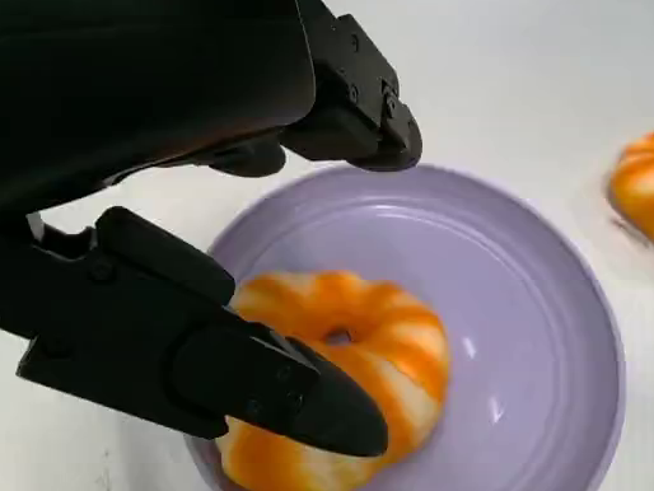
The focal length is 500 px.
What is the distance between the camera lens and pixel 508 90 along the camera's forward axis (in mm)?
339

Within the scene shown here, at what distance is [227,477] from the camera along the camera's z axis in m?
0.203

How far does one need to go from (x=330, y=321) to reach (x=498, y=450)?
0.301 ft

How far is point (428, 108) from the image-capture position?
33.6 cm

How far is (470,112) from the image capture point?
13.04 inches

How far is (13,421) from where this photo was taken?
0.244 meters

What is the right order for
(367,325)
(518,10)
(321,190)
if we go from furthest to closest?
1. (518,10)
2. (321,190)
3. (367,325)

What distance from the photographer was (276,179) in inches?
12.31

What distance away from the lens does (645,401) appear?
8.91 inches

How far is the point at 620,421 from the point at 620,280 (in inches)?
3.41

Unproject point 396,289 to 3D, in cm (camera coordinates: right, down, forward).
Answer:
(3.3, 2.1, 23.9)

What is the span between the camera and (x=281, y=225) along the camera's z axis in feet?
0.933

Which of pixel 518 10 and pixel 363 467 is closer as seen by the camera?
pixel 363 467

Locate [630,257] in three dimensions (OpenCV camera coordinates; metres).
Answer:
(0.160, 0.006, 0.264)

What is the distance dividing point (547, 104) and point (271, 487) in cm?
28.5

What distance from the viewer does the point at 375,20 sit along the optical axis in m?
0.397

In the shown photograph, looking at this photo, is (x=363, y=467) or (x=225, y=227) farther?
(x=225, y=227)

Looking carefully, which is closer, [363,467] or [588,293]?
[363,467]

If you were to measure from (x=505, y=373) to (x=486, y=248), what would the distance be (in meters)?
0.067

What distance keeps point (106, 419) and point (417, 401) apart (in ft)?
0.496

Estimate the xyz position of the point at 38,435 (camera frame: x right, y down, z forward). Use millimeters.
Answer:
(-139, 92, 239)

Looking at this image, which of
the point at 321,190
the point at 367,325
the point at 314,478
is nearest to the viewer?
the point at 314,478

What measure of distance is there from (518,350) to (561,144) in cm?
14.4
